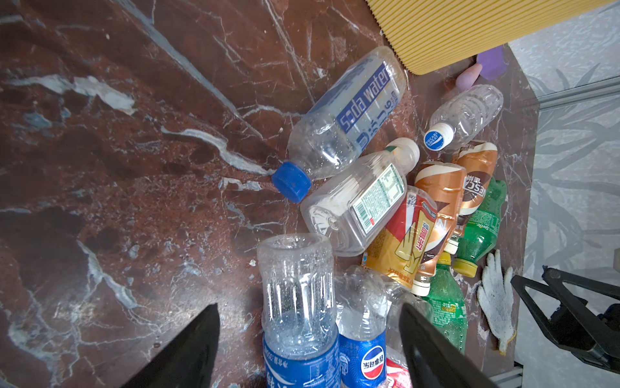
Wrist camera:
**Question:** Horizontally in the camera view, the space between the blue-labelled bottle located at (295, 257) and the green-printed label located at (487, 221) lies on which side of the blue-labelled bottle located at (295, 257), right or left?
**Answer:** right

**Question:** From the wrist camera's view, if the gripper slides right, is it moving away from or toward the green-printed label located at (487, 221)?
**Answer:** toward

